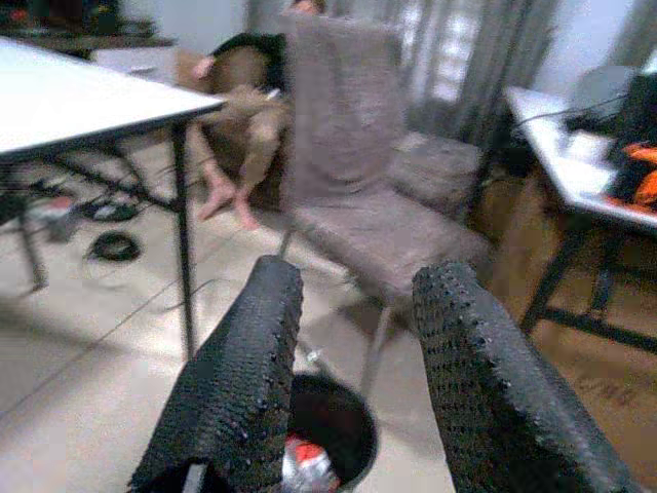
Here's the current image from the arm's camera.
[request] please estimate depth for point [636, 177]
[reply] 579mm.
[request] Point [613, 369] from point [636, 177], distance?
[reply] 483mm.
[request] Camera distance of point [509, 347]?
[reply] 66mm.
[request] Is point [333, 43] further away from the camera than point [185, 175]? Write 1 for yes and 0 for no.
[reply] 1
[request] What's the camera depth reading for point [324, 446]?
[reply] 852mm.
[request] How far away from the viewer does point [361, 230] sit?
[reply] 1002mm.
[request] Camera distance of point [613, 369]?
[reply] 861mm.
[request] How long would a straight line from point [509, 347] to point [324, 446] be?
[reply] 886mm.
